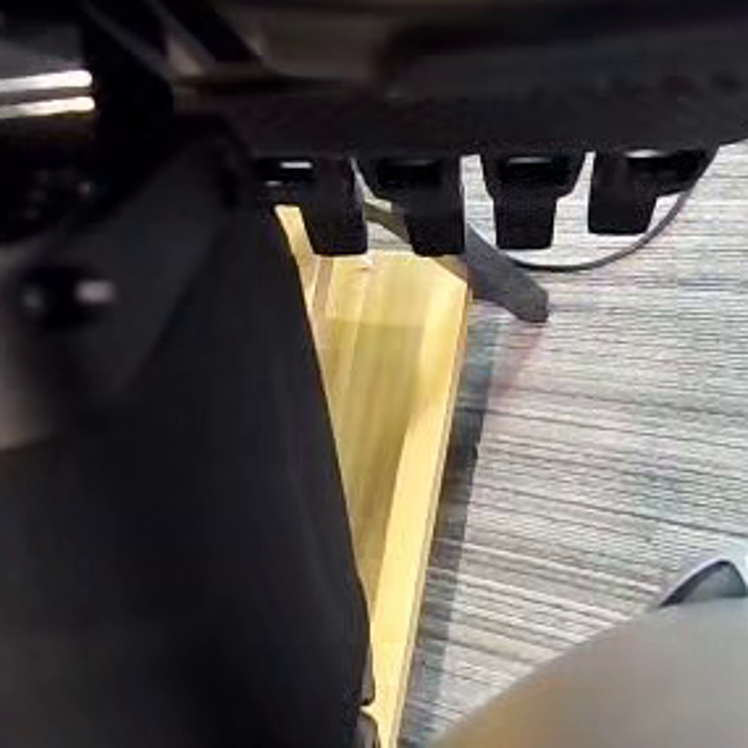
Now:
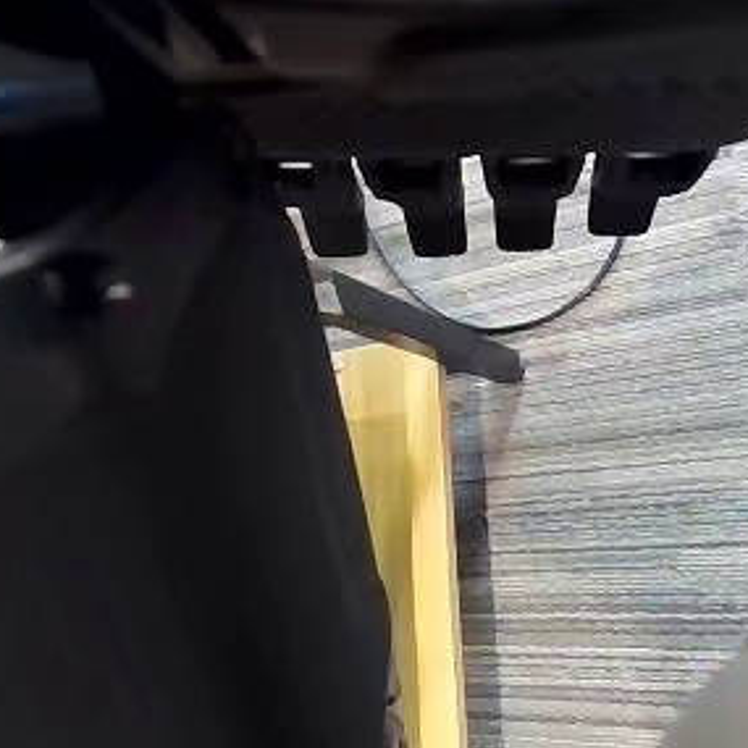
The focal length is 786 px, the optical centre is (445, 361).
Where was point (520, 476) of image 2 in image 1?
[520, 416]
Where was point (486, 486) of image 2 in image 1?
[485, 418]
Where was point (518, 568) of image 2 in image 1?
[497, 504]
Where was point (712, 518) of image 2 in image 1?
[699, 501]
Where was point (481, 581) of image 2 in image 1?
[458, 508]
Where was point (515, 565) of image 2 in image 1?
[495, 501]
